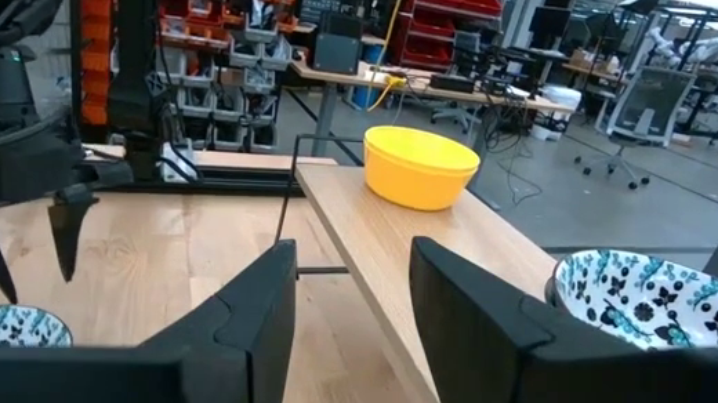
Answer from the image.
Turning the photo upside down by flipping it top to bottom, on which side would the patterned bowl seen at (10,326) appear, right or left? left
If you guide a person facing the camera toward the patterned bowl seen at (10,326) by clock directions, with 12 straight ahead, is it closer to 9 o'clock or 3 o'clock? 3 o'clock
